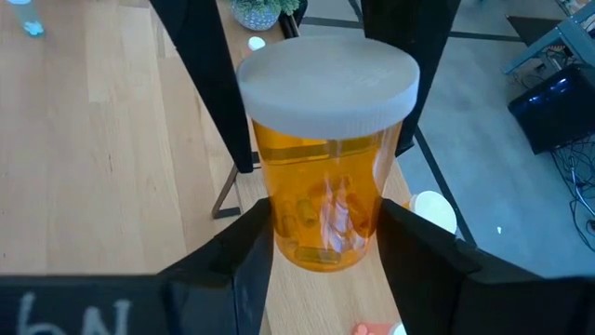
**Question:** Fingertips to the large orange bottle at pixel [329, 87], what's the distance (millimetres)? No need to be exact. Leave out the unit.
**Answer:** 54

